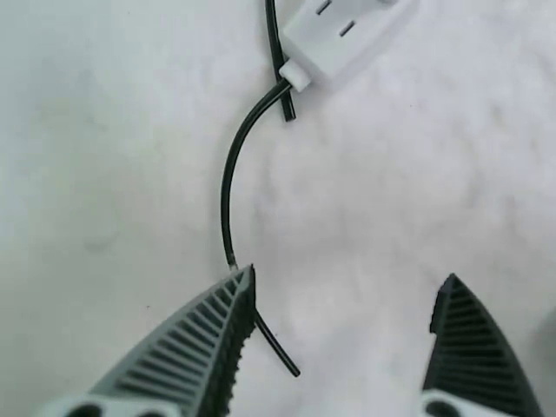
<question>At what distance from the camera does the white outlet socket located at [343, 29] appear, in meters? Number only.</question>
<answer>0.135</answer>
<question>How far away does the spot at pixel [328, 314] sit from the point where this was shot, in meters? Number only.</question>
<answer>0.156</answer>
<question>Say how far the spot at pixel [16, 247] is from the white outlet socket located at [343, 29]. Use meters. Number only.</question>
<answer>0.165</answer>
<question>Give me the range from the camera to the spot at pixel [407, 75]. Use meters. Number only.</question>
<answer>0.152</answer>
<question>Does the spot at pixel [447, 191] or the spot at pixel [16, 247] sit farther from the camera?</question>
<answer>spot at pixel [16, 247]</answer>
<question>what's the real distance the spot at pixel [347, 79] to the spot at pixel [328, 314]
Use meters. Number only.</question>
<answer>0.093</answer>
